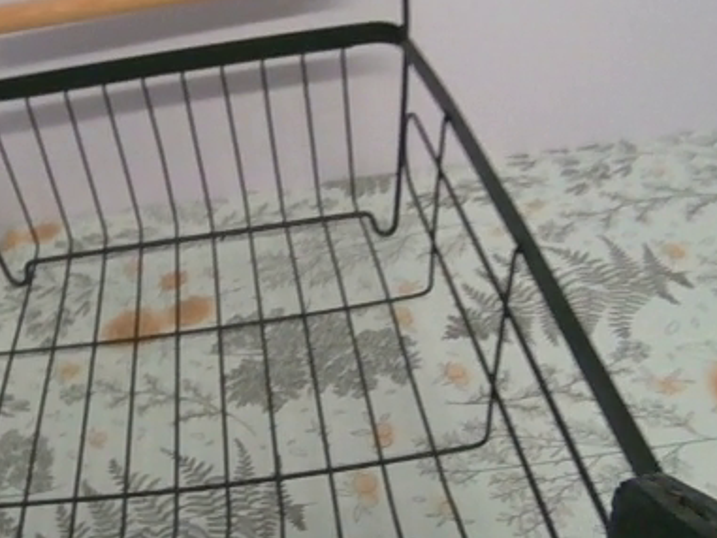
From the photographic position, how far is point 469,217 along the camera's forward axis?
24.05 inches

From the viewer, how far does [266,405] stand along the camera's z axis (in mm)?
478

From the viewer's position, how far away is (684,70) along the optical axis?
2.128 ft

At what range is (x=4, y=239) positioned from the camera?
2.047ft

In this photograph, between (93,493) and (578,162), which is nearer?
(93,493)

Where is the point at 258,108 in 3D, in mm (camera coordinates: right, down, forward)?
(-76, -121, 607)

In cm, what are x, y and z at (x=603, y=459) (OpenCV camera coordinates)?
(11.9, 9.5, 44.2)

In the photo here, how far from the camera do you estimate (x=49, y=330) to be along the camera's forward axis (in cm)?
53.8

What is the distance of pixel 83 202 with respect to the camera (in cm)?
63.1

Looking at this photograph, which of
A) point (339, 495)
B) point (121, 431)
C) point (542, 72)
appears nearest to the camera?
point (339, 495)

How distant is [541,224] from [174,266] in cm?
26.1

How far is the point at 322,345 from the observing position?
0.515m

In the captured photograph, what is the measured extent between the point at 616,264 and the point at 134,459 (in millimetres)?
328

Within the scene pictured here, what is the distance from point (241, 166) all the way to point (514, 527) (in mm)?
344

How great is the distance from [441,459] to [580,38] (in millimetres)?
339

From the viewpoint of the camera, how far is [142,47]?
56.6cm

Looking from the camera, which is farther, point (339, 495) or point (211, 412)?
point (211, 412)
